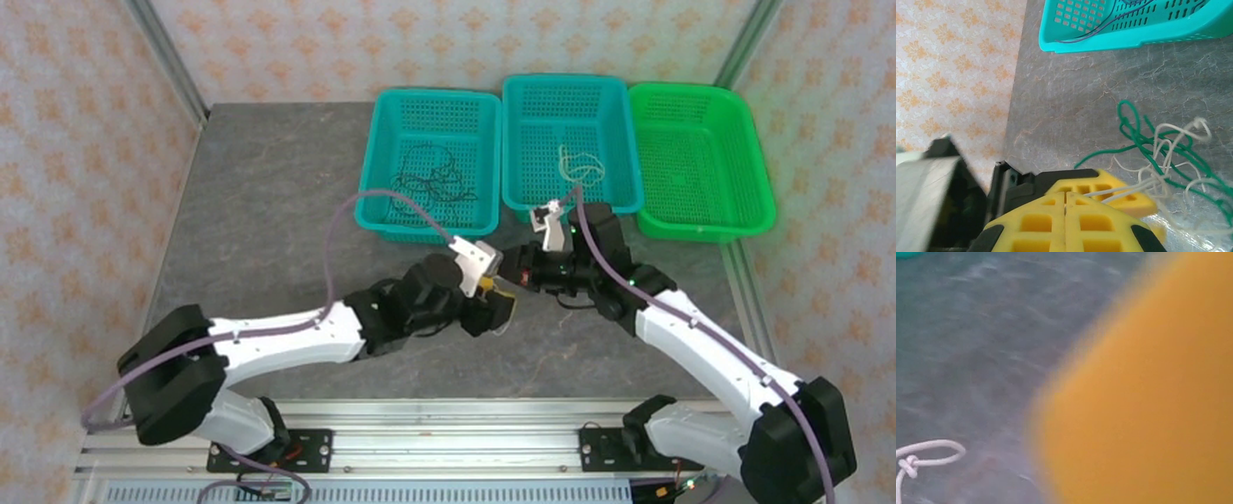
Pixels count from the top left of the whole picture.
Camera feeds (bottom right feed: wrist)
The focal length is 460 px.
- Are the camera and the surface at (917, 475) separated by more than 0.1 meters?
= yes
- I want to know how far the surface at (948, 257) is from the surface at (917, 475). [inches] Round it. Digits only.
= 6
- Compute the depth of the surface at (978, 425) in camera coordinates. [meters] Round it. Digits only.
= 0.24
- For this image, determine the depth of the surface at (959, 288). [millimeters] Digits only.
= 289
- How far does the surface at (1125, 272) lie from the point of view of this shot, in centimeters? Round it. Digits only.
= 33
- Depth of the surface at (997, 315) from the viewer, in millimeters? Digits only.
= 284
